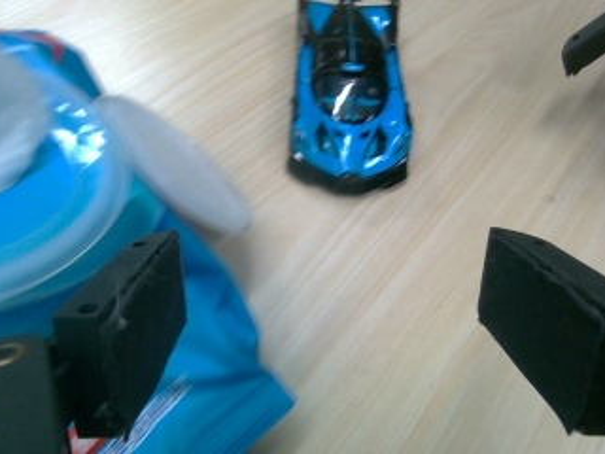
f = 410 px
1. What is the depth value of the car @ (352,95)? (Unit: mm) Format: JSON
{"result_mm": 228}
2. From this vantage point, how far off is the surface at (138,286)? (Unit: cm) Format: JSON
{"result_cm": 7.3}
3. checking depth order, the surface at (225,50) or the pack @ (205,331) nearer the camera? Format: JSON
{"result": "pack @ (205,331)"}
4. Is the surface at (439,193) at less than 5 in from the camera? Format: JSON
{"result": false}
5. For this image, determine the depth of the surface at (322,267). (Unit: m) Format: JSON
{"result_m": 0.201}
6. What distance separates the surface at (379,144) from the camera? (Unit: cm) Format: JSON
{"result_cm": 21.8}
